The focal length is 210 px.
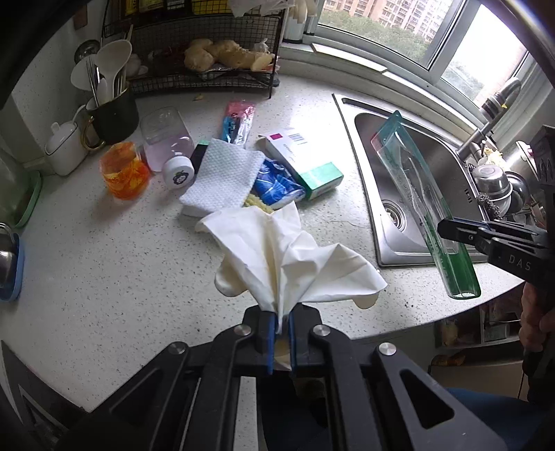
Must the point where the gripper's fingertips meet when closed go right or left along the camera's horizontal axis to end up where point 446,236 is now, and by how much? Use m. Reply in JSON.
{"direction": "right", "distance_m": 0.152}

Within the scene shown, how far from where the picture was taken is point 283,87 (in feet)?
1.270

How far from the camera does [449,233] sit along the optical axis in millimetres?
145

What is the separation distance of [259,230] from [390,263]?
0.213m

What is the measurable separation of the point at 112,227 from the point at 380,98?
66.9cm

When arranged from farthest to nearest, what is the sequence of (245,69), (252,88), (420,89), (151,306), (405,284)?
(420,89) > (252,88) > (245,69) > (405,284) > (151,306)

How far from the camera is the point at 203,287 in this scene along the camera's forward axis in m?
0.203

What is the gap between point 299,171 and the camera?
25.4cm

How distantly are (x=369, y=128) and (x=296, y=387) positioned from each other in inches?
21.56

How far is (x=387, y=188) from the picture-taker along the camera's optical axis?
577 mm

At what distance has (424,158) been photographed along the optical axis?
51.4 cm

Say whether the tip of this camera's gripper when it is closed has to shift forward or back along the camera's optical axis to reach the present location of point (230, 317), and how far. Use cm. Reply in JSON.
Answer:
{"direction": "forward", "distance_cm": 6.6}

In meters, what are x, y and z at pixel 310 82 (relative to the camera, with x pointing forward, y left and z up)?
(0.423, -0.077, 0.373)

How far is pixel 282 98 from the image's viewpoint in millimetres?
364

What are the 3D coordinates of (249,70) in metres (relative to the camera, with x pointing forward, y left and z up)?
(0.300, 0.055, 0.296)

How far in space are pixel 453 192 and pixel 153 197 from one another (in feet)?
2.385

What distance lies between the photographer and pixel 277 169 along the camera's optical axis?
0.257m

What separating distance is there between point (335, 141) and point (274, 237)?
0.978ft

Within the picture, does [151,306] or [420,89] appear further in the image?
[420,89]

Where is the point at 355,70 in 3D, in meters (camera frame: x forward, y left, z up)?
(0.399, -0.194, 0.418)

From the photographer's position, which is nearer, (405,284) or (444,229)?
(444,229)

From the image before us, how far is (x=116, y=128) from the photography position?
0.766 feet

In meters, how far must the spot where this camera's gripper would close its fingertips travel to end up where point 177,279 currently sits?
0.130

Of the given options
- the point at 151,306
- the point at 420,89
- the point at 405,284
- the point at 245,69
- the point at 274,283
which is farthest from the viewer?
the point at 420,89

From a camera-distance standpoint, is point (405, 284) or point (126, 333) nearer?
point (126, 333)

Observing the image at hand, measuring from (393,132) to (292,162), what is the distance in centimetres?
13.0

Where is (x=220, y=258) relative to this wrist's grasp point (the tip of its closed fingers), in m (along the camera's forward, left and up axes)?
(0.089, 0.064, 0.007)
